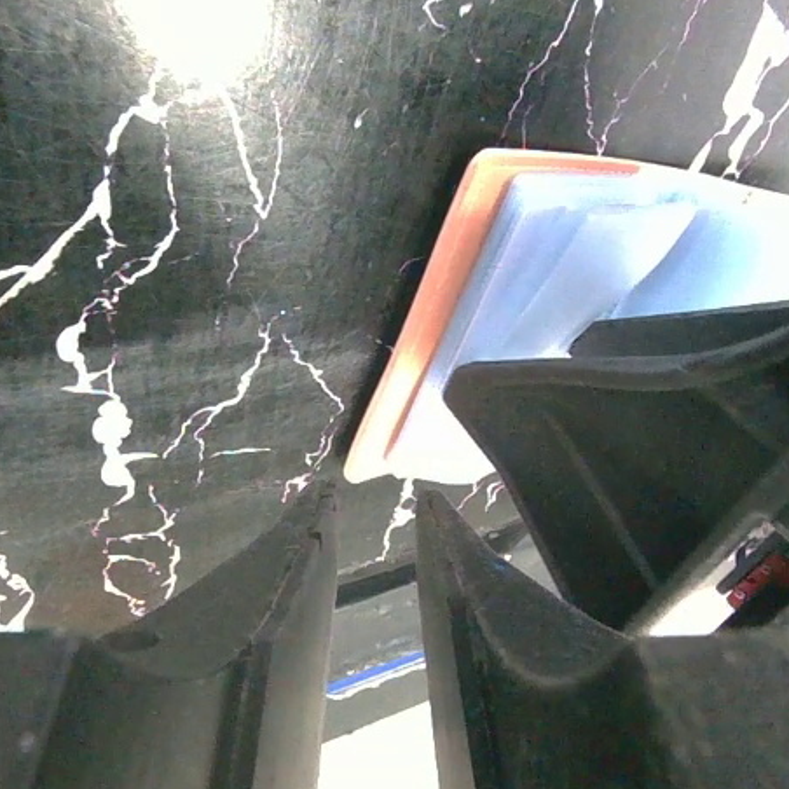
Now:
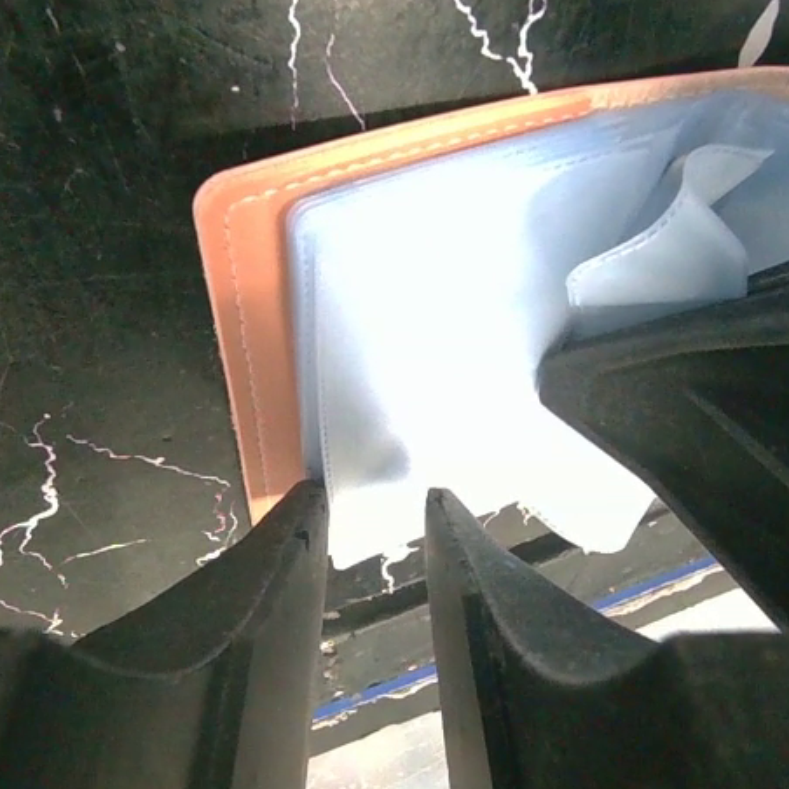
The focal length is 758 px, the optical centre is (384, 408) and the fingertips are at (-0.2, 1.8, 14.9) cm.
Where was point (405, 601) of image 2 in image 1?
[406, 577]
